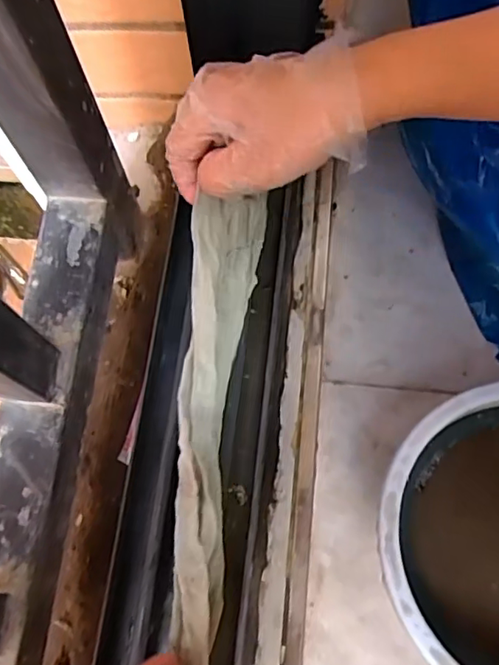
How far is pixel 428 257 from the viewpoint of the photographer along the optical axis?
22.68 inches

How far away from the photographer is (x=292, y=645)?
34.8 cm

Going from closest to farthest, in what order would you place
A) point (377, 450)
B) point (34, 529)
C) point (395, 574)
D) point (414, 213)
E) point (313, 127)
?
point (313, 127)
point (34, 529)
point (395, 574)
point (377, 450)
point (414, 213)

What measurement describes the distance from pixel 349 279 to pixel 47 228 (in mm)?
313

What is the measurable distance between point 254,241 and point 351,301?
24.3 centimetres

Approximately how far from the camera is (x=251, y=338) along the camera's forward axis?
1.198ft

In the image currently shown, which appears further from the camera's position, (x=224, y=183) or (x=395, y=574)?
(x=395, y=574)

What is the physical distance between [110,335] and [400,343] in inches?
11.00

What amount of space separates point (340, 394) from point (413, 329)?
0.323 ft

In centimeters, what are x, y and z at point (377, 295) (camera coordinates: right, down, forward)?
(12.6, -3.7, 56.8)

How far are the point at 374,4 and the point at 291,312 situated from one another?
0.479 meters

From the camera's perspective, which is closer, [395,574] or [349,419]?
[395,574]

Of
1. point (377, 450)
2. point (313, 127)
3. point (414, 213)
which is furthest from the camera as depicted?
point (414, 213)

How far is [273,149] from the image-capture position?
272mm

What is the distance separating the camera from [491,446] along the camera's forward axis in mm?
466

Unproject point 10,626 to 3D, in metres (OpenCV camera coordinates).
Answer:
(-0.118, 0.145, 0.279)

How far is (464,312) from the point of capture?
0.556m

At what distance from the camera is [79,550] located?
0.351 metres

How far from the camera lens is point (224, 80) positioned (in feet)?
0.919

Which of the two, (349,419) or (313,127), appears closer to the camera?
(313,127)

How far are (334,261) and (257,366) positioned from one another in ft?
0.805

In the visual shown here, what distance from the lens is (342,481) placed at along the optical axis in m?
0.500

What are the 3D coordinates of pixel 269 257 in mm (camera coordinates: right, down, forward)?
(14, -51, 390)
